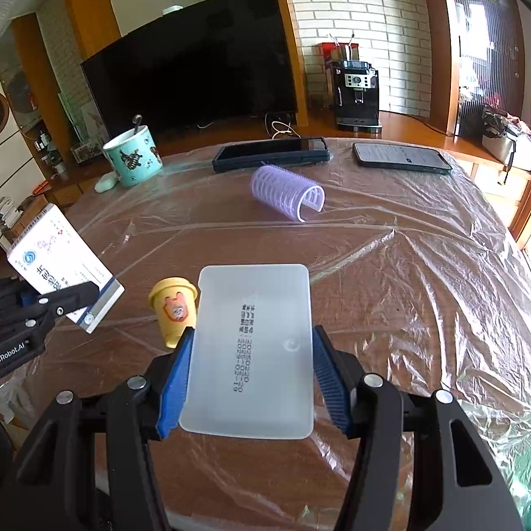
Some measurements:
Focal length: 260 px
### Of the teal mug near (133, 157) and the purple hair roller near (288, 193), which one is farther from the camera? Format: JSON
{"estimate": "teal mug"}

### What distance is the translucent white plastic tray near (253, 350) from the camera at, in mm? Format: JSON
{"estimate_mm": 101}

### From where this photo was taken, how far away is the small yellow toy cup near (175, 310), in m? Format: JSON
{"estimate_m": 0.162}

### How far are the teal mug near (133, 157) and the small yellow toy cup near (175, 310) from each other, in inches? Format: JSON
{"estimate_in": 11.9}

